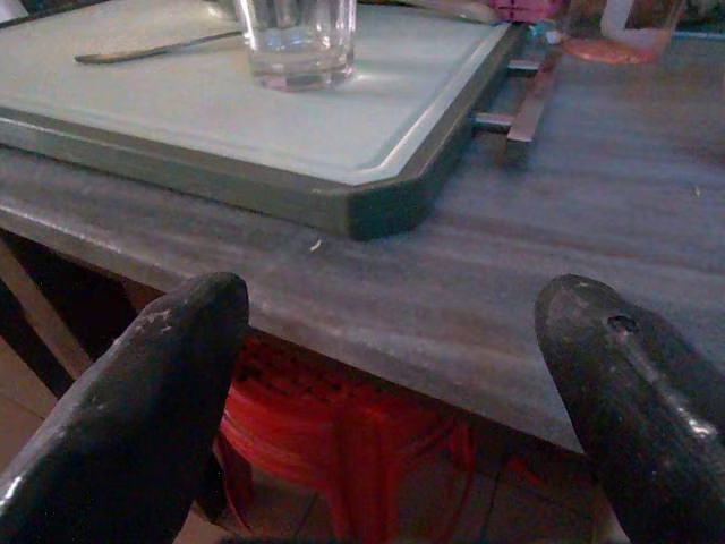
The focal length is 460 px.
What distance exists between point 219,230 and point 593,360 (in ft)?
0.466

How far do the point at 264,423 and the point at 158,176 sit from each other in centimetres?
29.2

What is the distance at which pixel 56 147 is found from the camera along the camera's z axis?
0.217 m

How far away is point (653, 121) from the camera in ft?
0.801

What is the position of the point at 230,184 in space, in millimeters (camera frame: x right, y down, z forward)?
(-53, -34, 179)

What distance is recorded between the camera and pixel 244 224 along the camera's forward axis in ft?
0.591

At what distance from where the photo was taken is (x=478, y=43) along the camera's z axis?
0.296 metres

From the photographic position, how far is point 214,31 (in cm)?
32.8

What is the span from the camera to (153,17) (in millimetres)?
369

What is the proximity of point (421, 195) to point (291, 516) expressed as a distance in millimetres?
765

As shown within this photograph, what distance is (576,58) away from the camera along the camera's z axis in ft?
1.085

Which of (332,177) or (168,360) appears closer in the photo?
(168,360)

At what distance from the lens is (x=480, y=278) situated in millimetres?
155

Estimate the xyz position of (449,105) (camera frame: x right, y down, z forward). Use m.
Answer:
(0.039, -0.077, 0.216)

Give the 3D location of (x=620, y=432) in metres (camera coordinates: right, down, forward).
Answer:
(0.038, 0.024, 0.069)

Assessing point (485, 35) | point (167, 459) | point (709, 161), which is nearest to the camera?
point (167, 459)

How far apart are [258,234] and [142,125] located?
89mm

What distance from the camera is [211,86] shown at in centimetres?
24.8

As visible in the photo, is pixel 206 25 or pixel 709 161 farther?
pixel 206 25

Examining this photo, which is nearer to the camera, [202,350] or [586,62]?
[202,350]

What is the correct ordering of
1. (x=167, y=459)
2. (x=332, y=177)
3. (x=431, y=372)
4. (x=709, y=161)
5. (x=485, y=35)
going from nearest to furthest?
(x=167, y=459)
(x=431, y=372)
(x=332, y=177)
(x=709, y=161)
(x=485, y=35)

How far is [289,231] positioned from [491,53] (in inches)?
7.31
